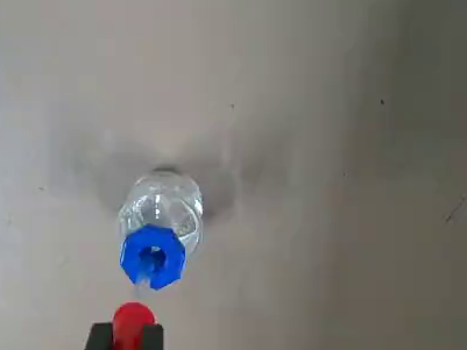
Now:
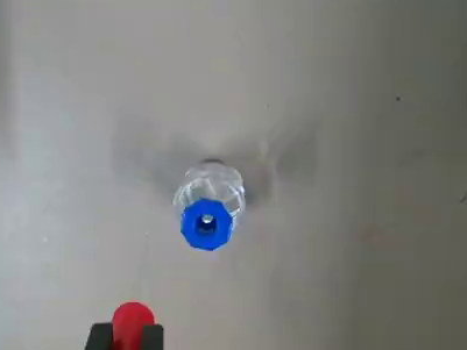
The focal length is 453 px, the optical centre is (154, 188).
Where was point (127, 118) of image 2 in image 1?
[65, 115]
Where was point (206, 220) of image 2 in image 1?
[153, 249]
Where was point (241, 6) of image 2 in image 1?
out of view
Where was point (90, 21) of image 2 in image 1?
out of view
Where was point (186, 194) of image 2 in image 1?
[131, 214]
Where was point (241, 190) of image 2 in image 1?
[198, 207]
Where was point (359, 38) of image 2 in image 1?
[339, 28]
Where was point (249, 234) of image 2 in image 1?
[208, 252]
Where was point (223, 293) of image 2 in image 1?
[177, 318]
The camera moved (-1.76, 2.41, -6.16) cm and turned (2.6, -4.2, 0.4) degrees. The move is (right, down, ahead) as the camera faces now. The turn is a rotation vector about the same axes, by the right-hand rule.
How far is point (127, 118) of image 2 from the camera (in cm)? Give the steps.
Match in image 1: (65, 115)
Lens distortion: small
Without the rotation = (65, 115) rotated by (-2.6, 4.2, -0.4) degrees = (99, 137)
Disparity in x = 99 - 127 = -28 px
Pixels from centre = 99 - 154 = -55 px
Depth = (focal length * move right - pixels from centre * move ahead) / disparity = (453 * (-1.76) - (-55) * (-6.16)) / (-28) = (-797.28 - 338.8) / (-28) = -1136.08 / (-28) = 40.6 cm
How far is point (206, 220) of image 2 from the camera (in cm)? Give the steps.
Match in image 1: (153, 249)
Lens distortion: small
Without the rotation = (153, 249) rotated by (-2.6, 4.2, -0.4) degrees = (187, 270)
Disparity in y = 270 - 220 = 50 px
Pixels from centre = 270 - 188 = 82 px
Depth = (focal length * move down - pixels from centre * move ahead) / disparity = (453 * 2.41 - 82 * (-6.16)) / 50 = (1091.73 - (-505.12)) / 50 = 1596.85 / 50 = 31.9 cm
